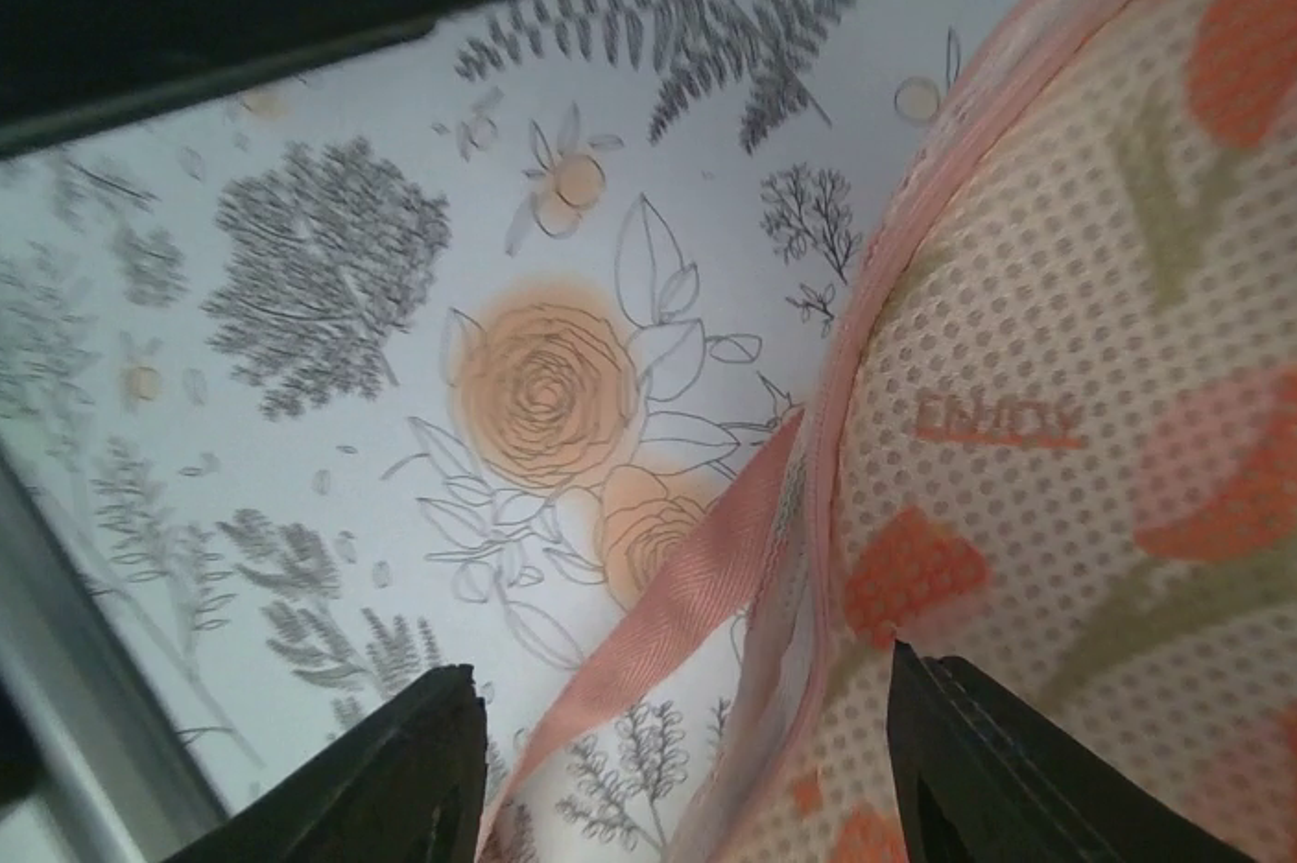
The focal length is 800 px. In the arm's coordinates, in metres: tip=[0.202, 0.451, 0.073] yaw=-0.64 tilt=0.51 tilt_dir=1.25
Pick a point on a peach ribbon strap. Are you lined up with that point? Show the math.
Peach ribbon strap: pixel (707, 581)
Where the gripper would land: (753, 626)
Offset right in the picture ≈ -0.010 m
Offset up in the picture ≈ 0.006 m
Picture right, in the arm's axes = (cos(yaw), sin(yaw)) = (cos(-0.64), sin(-0.64)) = (0.802, -0.597)
Picture up, in the arm's axes = (-sin(yaw), cos(yaw)) = (0.597, 0.802)
Move = offset right * picture right + offset up * picture up = -0.010 * (0.802, -0.597) + 0.006 * (0.597, 0.802) = (-0.004, 0.011) m
Target = tip + move = (0.202, 0.451) + (-0.004, 0.011) = (0.198, 0.462) m
Distance to move = sqrt((-0.004)^2 + 0.011^2) = 0.012 m
Lined up (within 0.02 m)? 0.012 < 0.02, so yes
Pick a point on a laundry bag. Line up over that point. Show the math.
Laundry bag: pixel (1109, 484)
Where the gripper would land: (753, 626)
Offset right in the picture ≈ 0.052 m
Offset up in the picture ≈ 0.026 m
Picture right, in the arm's axes = (cos(yaw), sin(yaw)) = (cos(-0.64), sin(-0.64)) = (0.802, -0.597)
Picture up, in the arm's axes = (-sin(yaw), cos(yaw)) = (0.597, 0.802)
Move = offset right * picture right + offset up * picture up = 0.052 * (0.802, -0.597) + 0.026 * (0.597, 0.802) = (0.057, -0.010) m
Target = tip + move = (0.202, 0.451) + (0.057, -0.010) = (0.259, 0.441) m
Distance to move = sqrt(0.057^2 + (-0.010)^2) = 0.058 m
Lined up before moving (within 0.02 m)? 0.058 >= 0.02, so no
